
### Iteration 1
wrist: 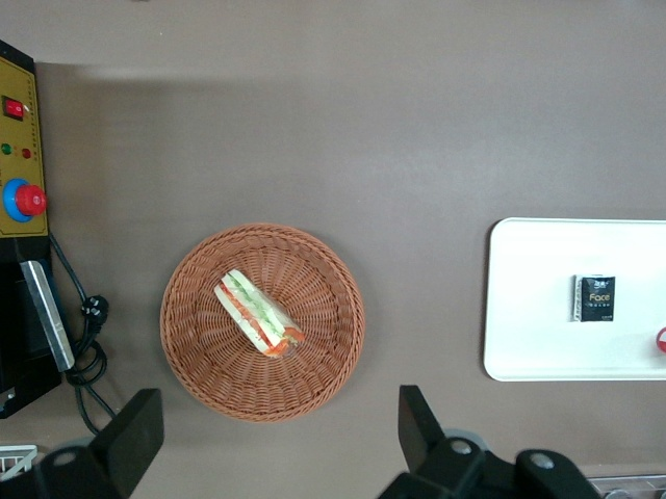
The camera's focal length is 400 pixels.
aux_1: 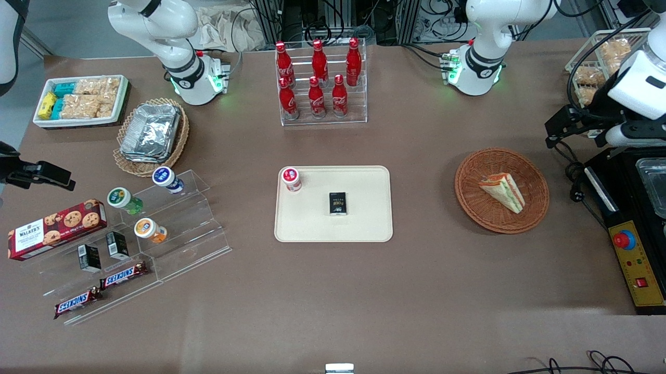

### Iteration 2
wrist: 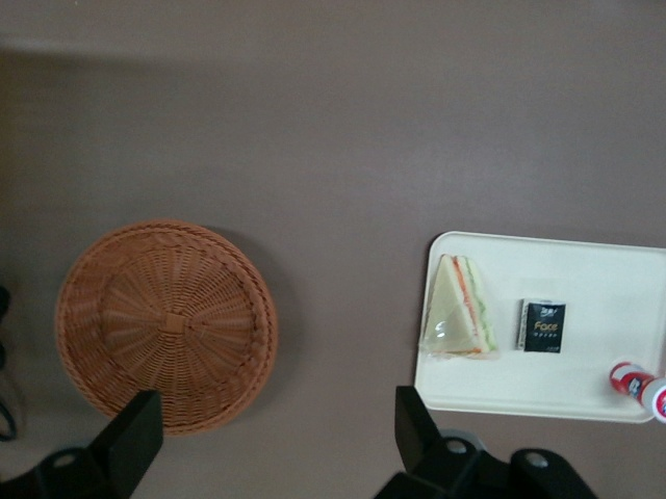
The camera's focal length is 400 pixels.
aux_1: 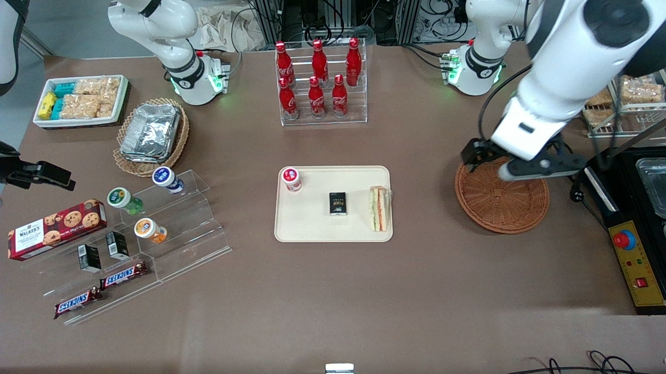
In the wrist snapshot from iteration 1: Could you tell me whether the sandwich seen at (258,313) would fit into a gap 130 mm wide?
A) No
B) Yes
B

